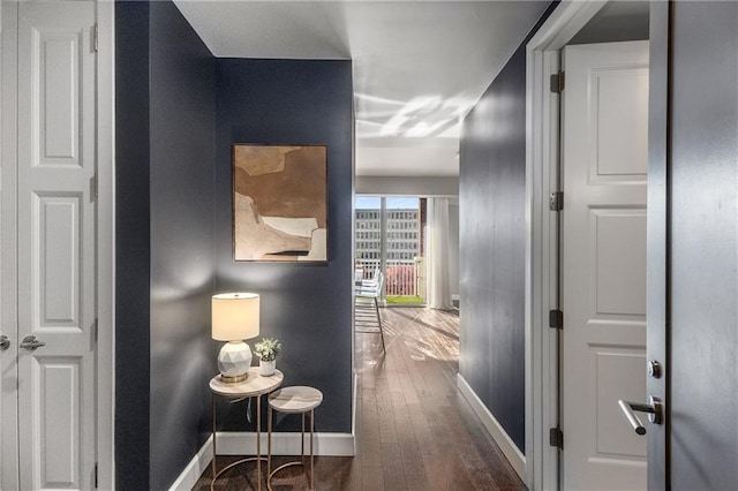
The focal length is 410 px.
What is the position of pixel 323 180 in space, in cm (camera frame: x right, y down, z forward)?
(-30, -42, 264)

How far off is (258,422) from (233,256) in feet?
3.37

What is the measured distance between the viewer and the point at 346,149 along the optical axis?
8.80 feet

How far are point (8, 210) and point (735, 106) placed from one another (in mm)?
2499

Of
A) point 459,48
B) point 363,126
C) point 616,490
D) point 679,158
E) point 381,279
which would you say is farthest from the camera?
point 381,279

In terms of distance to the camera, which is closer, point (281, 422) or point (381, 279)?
point (281, 422)

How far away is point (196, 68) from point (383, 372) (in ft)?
10.8

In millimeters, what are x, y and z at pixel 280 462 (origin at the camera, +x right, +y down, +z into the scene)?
(-544, 1340, 2510)

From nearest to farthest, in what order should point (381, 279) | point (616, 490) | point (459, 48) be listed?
point (616, 490) < point (459, 48) < point (381, 279)

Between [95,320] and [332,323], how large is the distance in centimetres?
132

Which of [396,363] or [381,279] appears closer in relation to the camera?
[396,363]

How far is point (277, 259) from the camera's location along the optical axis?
8.67 feet

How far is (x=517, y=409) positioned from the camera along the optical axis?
2449 mm

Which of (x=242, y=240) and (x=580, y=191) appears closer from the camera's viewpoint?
(x=580, y=191)

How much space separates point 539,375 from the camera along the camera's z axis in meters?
2.19

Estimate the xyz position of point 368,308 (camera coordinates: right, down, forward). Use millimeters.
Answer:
(-11, 1194, 7730)

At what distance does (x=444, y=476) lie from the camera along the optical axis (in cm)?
235

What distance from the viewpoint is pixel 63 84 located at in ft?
5.94

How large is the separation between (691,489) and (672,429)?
124 mm

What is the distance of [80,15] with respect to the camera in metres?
1.81

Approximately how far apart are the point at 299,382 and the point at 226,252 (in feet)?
3.16

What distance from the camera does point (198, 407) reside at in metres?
2.40

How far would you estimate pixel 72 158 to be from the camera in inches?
71.5
